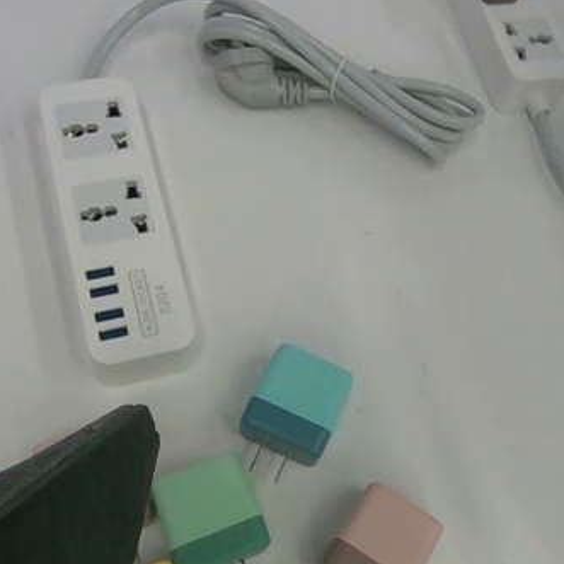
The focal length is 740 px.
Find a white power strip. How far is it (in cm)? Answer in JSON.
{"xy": [126, 283], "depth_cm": 34.3}
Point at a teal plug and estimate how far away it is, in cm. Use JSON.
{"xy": [297, 402], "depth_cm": 34.2}
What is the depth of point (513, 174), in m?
0.453
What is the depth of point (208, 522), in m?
0.313
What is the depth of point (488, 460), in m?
0.379
